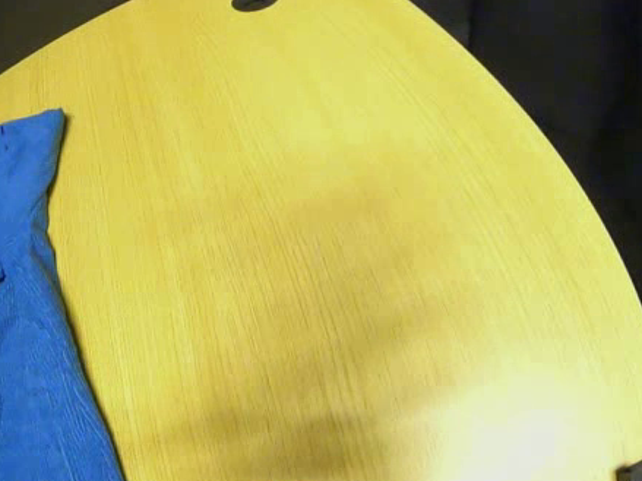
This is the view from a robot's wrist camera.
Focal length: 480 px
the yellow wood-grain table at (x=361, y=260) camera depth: 12.4 inches
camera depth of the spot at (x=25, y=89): 19.5 inches
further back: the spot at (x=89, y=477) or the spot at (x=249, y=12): The spot at (x=249, y=12)
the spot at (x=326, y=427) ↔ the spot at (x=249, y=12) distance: 18.3 inches
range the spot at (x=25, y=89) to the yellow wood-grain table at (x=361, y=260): 19.7 inches
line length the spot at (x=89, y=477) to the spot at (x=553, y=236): 15.0 inches
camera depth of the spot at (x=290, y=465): 10.3 inches
